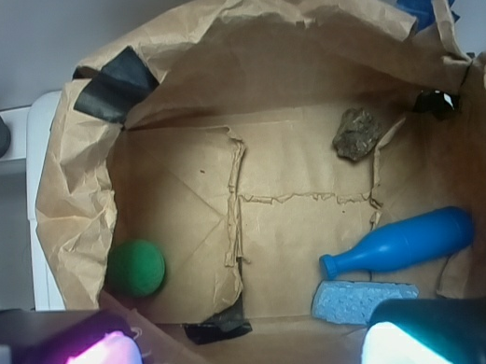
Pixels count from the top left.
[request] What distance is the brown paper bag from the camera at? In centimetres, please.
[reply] I'd say 23.9 centimeters.
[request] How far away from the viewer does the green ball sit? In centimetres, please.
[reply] 20.5 centimeters from the camera.
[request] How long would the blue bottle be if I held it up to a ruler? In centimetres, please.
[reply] Best guess, 11.2 centimeters.
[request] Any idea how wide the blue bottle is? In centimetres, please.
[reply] Something like 3.2 centimeters.
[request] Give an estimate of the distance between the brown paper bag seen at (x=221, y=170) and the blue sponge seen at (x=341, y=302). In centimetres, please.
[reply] Somewhere around 13.1 centimeters.
